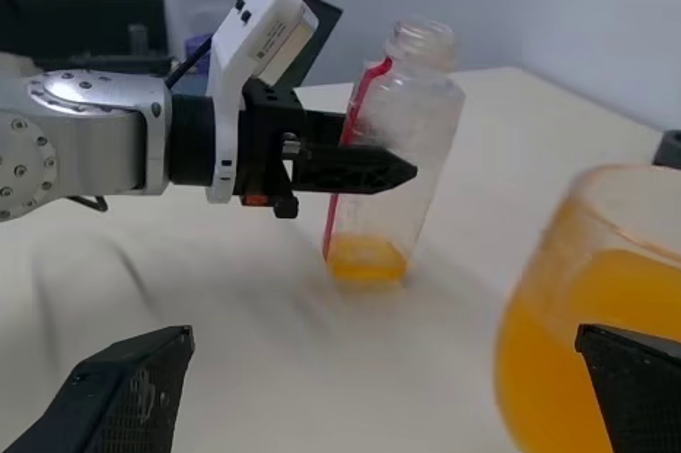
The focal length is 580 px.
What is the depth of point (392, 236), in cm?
37.2
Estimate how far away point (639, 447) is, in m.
0.086
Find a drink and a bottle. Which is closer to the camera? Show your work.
Drink: at (629, 289), depth: about 14.0 cm
Bottle: at (404, 107), depth: about 31.0 cm
Comparison: 14.0 < 31.0
Closer: drink
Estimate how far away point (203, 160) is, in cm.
30.6
